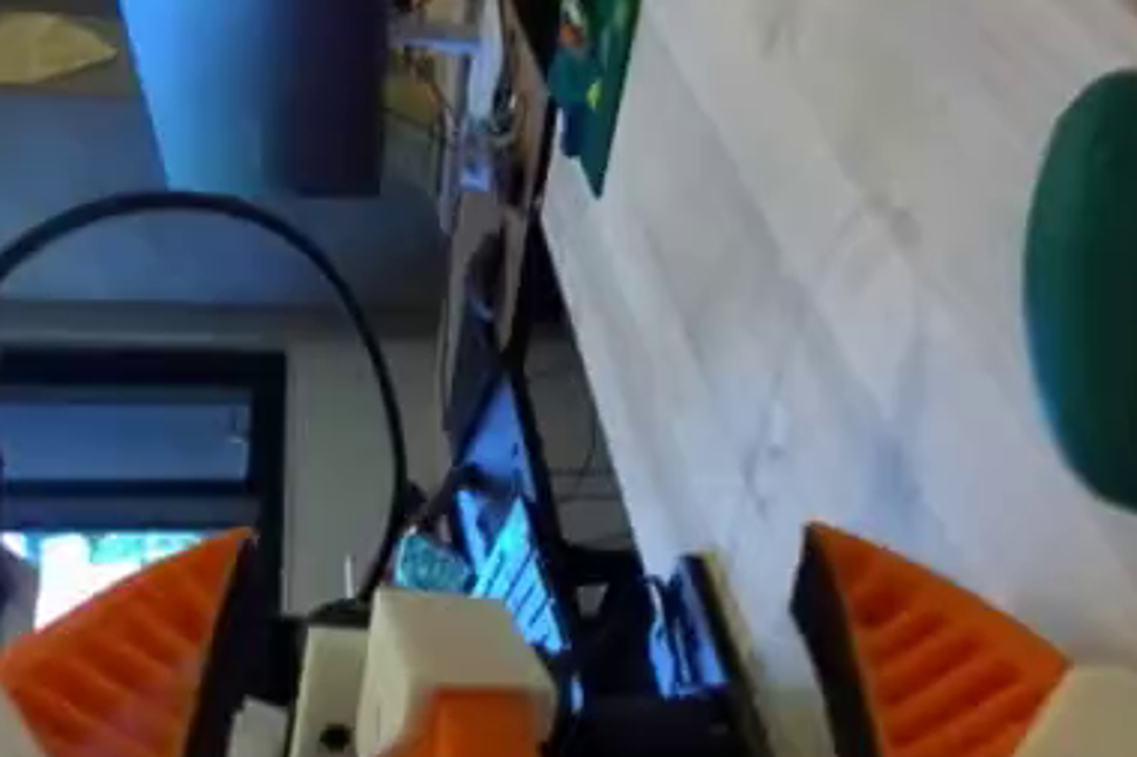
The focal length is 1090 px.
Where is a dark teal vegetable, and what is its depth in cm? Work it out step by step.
Position in the image: (1123, 288)
Edges: (1113, 73), (1113, 501)
Apparent size = 501 - 73 = 428 px
Actual size: about 9.0 cm
Depth = focal length * actual size / apparent size = 1090 * 9.0 / 428 = 22.9 cm
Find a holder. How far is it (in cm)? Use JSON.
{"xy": [438, 674], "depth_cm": 22.2}
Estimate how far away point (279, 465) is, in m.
3.327
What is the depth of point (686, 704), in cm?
47.1
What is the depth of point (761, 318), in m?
0.461
